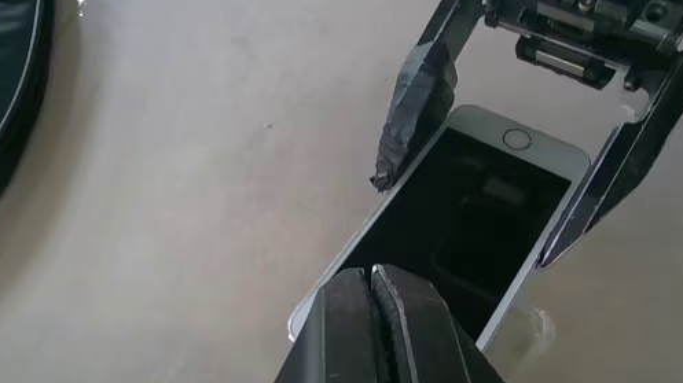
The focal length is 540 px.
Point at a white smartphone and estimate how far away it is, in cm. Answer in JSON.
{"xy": [466, 221], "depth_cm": 18.2}
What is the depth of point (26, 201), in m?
0.25
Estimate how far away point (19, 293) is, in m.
0.22
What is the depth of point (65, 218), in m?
0.24
